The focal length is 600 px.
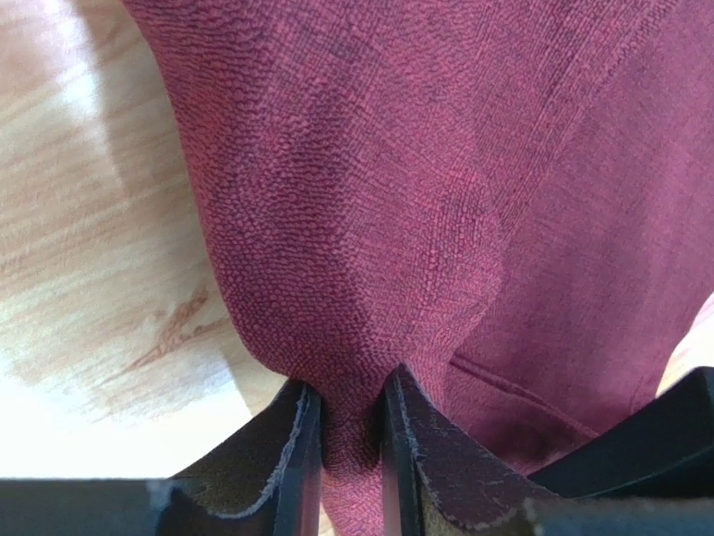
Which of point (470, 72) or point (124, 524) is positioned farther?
point (470, 72)

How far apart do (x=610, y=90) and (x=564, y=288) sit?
0.211 feet

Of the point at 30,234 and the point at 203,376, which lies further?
the point at 203,376

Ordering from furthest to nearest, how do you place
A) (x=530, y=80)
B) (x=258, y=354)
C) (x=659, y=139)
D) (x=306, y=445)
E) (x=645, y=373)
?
(x=645, y=373), (x=659, y=139), (x=530, y=80), (x=258, y=354), (x=306, y=445)

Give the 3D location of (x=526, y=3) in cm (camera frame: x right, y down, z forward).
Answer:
(3.9, -6.1, 14.0)

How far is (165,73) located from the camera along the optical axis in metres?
0.105

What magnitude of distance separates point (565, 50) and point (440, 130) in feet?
0.168

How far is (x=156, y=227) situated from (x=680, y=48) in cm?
15.9

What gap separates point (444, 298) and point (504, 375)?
75 mm

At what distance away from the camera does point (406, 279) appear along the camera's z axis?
129 mm

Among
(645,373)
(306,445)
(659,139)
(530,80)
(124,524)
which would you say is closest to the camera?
(124,524)

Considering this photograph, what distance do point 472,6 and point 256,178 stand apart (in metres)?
0.059

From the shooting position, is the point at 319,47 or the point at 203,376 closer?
the point at 319,47

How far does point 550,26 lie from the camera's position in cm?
14.8

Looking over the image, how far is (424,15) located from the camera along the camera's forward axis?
0.380 feet

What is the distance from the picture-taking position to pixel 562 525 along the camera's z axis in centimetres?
3.1

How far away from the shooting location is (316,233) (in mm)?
114

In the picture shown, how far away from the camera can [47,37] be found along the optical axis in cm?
9.7

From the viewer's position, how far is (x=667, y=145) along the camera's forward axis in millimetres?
197

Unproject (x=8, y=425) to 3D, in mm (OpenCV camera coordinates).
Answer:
(-71, 32, 120)

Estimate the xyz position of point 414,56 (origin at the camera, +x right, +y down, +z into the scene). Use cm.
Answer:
(1.1, -4.0, 11.7)

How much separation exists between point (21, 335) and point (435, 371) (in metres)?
0.096

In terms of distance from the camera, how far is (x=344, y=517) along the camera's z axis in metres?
0.153
